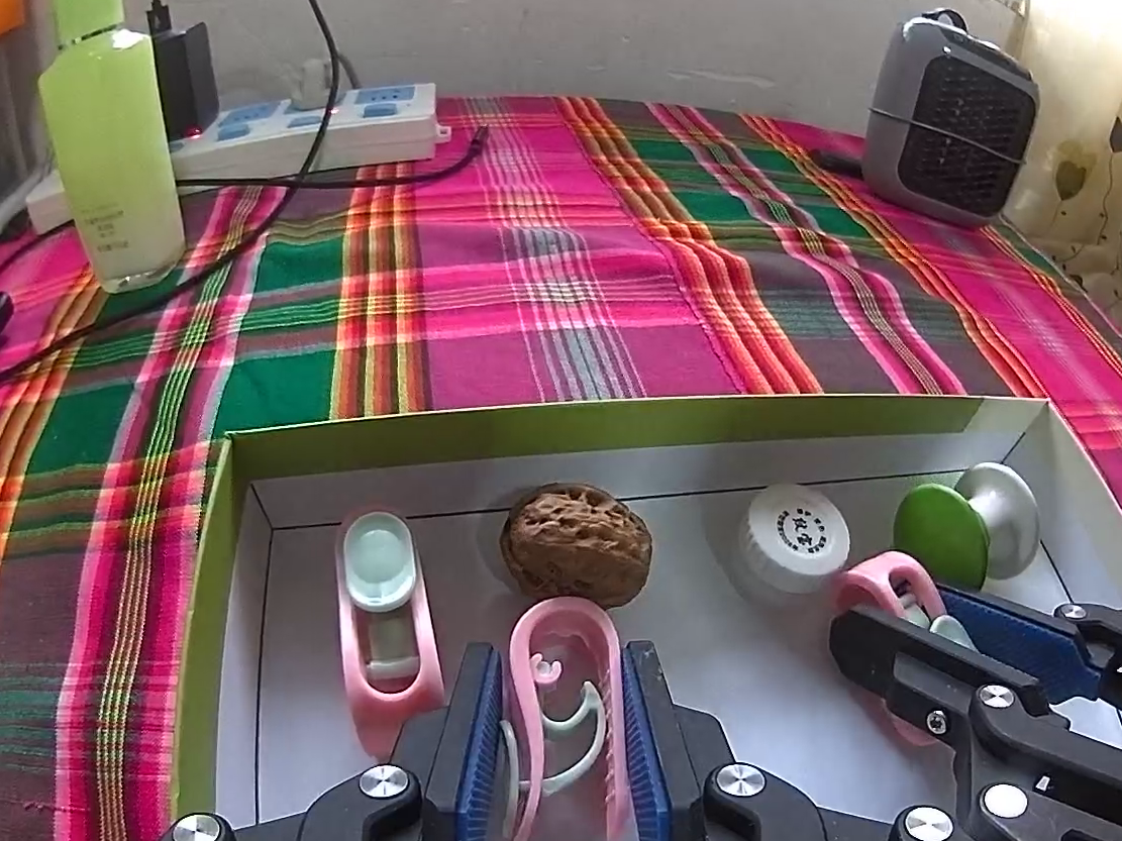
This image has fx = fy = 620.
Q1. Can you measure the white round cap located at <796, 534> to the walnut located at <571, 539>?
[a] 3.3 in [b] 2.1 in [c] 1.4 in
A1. b

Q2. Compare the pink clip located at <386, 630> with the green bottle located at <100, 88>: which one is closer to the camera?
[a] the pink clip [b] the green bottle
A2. a

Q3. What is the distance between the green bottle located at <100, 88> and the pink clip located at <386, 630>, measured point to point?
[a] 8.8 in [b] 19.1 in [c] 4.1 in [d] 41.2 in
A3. a

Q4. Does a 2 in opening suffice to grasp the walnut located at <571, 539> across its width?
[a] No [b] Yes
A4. b

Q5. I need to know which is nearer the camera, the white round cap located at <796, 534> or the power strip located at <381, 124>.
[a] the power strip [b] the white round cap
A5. b

